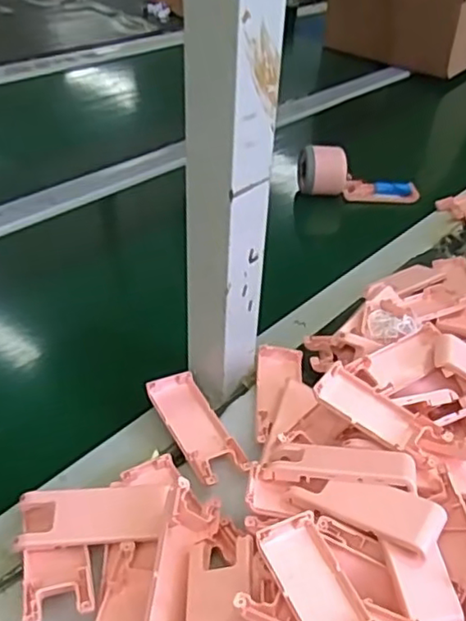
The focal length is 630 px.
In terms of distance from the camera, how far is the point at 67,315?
165.3 centimetres

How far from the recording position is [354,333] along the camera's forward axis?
531 mm

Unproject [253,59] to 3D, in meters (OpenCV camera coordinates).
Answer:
(0.014, -0.135, 0.379)

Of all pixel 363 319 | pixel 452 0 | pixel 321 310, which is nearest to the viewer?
pixel 363 319

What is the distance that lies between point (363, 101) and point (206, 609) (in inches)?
49.27

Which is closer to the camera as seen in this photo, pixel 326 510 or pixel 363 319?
pixel 326 510

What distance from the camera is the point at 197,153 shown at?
1.364 ft

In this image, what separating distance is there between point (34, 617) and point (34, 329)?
4.573 feet

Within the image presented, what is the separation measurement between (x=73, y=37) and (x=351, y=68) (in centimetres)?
55.8

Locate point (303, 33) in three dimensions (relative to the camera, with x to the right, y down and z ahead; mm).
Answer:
(161, -582, 1471)

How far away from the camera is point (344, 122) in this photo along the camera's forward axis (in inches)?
56.75

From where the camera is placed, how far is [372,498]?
39.0 cm

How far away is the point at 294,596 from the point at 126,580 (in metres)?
0.111

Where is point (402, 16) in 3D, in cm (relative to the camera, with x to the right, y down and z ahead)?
(32.7, -54.5, 128.0)

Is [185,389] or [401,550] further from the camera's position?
[185,389]

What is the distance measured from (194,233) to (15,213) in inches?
14.23

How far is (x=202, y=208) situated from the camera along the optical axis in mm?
434

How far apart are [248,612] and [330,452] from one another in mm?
142

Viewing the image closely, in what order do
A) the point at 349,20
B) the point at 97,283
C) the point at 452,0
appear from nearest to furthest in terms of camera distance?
the point at 452,0 → the point at 349,20 → the point at 97,283

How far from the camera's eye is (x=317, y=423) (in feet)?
1.586

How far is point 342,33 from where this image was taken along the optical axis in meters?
1.359

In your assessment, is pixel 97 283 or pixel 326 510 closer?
pixel 326 510

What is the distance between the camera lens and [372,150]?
4.656 ft
